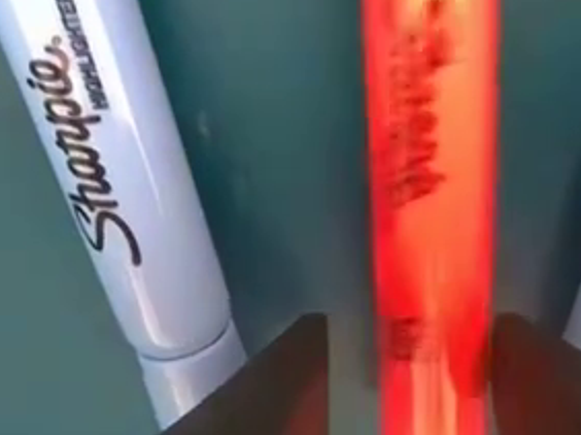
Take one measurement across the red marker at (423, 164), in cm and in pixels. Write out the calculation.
Physical size: about 1.7 cm
Opposite edges: (369, 164), (495, 164)
Size in pixels = 495 - 369 = 126 px
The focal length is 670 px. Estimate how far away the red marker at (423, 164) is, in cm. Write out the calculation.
Distance from the camera = focal length * physical size / size in pixels = 670 * 1.7 / 126 = 9.0 cm
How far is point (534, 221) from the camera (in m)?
0.11
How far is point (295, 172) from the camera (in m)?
0.11
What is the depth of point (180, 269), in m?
0.10
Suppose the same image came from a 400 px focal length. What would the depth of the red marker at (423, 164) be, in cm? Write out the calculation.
Distance from the camera = focal length * physical size / size in pixels = 400 * 1.7 / 126 = 5.4 cm
